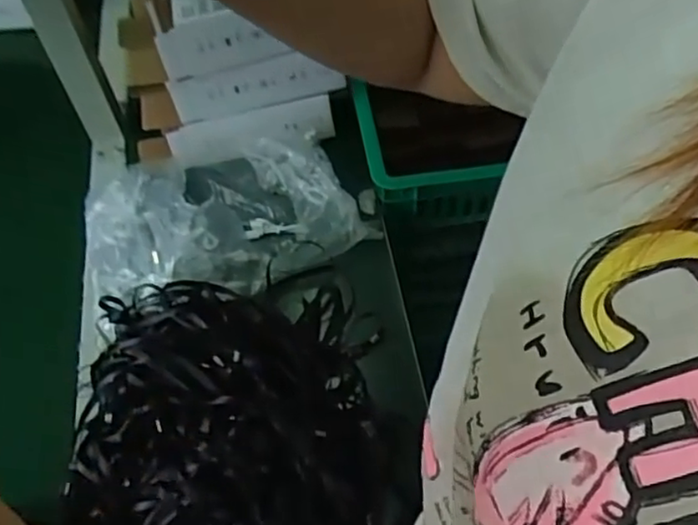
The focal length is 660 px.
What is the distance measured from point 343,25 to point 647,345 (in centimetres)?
23.2

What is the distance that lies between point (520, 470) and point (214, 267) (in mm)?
546

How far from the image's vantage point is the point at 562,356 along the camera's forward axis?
199 millimetres

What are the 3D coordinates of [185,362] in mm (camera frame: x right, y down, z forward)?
(-146, 90, 592)

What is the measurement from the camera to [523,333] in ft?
0.700

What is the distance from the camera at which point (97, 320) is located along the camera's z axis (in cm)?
66.0

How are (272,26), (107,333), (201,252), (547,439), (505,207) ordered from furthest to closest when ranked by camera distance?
(201,252), (107,333), (272,26), (505,207), (547,439)

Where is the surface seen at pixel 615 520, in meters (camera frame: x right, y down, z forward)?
(0.073, 0.071, 0.181)

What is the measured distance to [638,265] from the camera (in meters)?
0.188

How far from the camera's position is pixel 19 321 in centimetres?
74.7

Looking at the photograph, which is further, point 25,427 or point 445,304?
point 445,304

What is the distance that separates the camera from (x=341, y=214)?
728 millimetres

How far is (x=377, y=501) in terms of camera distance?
588 millimetres

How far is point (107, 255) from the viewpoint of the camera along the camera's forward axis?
2.307 feet

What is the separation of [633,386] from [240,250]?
57.6 centimetres

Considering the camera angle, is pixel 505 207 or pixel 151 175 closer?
pixel 505 207

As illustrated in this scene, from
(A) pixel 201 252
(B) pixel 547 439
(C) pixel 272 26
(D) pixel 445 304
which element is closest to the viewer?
(B) pixel 547 439

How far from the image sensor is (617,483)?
0.598 feet

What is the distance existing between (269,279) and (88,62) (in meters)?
0.339

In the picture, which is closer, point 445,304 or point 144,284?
point 144,284

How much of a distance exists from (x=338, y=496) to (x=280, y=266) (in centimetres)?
24.8

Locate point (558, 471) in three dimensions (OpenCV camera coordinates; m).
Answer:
(0.061, 0.061, 0.193)

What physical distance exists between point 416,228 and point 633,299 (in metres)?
0.609
